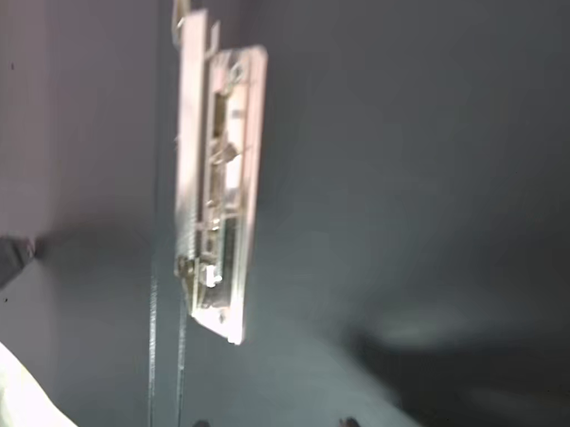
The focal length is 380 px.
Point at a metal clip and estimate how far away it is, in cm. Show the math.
Location: (206, 140)
Endpoints: (179, 129), (261, 128)
Apparent size = sqrt((261 - 179)^2 + (129 - 128)^2) = 82 px
Physical size ≈ 2.7 cm
Depth = focal length * physical size / apparent size = 380 * 2.7 / 82 = 12.5 cm
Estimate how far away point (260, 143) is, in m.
0.124
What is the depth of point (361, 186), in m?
0.103
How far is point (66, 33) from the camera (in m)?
0.195
